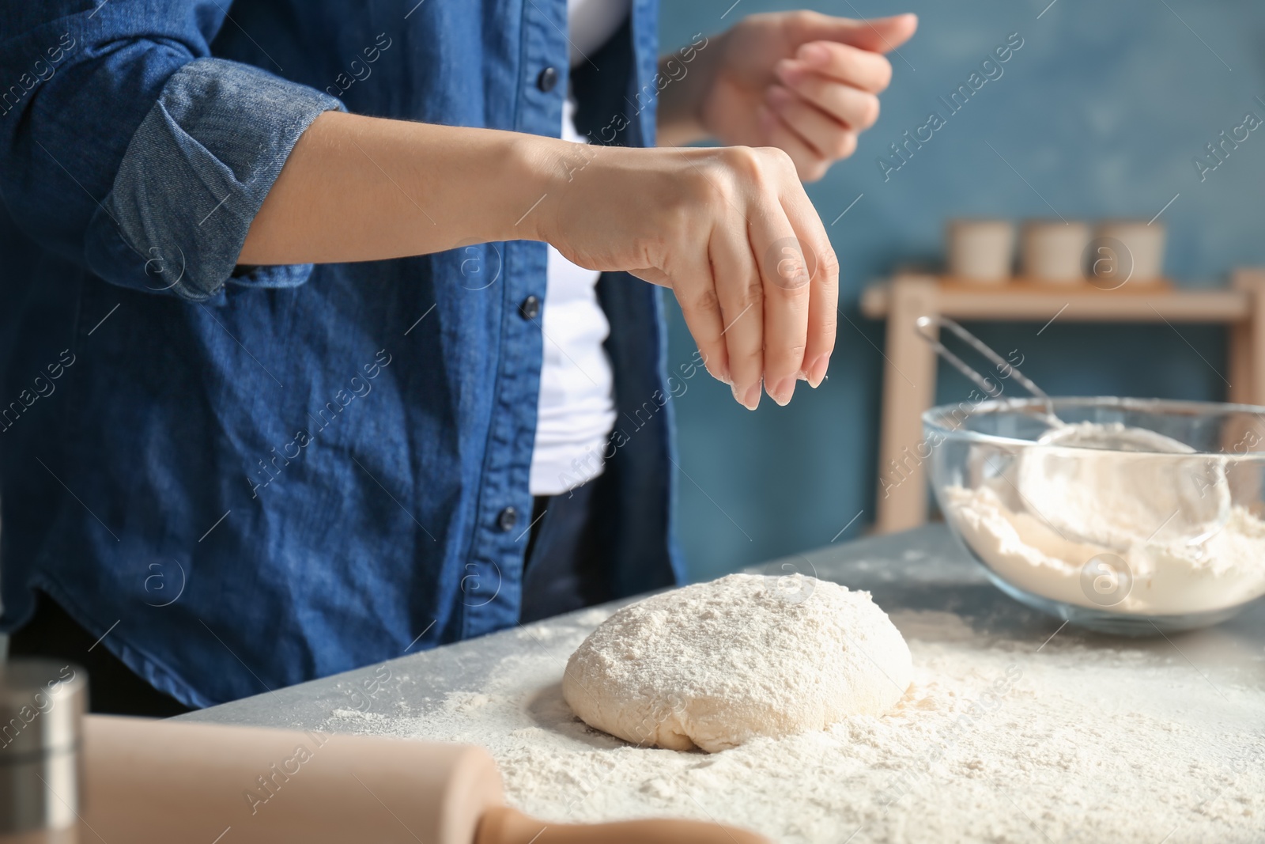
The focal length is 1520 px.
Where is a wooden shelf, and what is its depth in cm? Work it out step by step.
Position in the image: (1069, 301)
Opposite edges: (864, 297), (1251, 305)
Size in the image = √((1251 - 864)² + (305 - 297)²) = 387 px
Actual size ≈ 47.0 cm
Distance from the camera = focal length · actual size / size in the image = 1520 · 47.0 / 387 = 184.6 cm
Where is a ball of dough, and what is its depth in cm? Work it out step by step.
Position in the image: (737, 664)
Opposite edges: (562, 683), (906, 645)
Size in the image = √((906 - 562)² + (683 - 645)²) = 346 px
Actual size ≈ 17.5 cm
Distance from the camera = focal length · actual size / size in the image = 1520 · 17.5 / 346 = 76.9 cm
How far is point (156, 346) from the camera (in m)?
0.909
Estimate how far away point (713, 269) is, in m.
0.734
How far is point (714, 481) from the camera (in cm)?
219.1
